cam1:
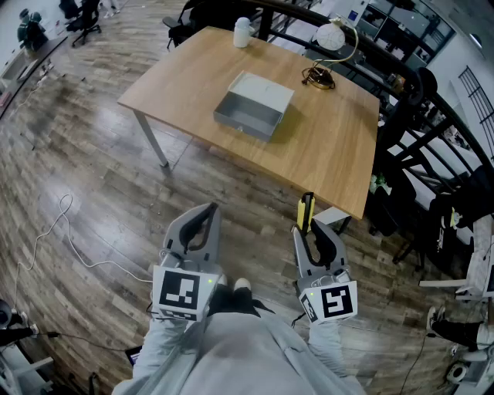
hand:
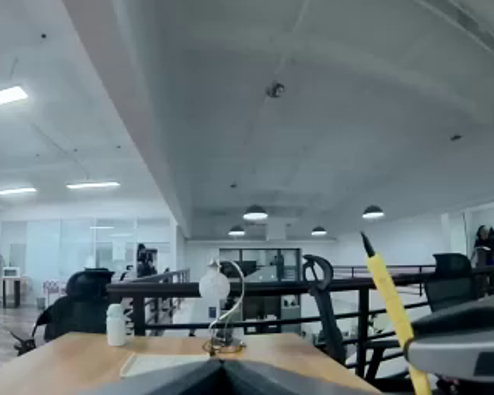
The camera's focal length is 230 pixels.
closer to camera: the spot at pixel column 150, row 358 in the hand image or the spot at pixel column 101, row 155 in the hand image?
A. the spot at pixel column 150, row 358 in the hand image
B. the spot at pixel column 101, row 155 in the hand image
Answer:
A.
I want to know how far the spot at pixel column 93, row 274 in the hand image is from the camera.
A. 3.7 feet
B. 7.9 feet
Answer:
A.
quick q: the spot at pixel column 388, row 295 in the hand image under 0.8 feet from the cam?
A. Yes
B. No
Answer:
A.
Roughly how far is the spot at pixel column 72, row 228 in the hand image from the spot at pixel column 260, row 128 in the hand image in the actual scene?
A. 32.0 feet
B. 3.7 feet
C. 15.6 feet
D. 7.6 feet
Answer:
C.
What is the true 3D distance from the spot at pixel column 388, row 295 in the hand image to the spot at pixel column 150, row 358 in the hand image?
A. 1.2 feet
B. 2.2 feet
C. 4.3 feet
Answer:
B.
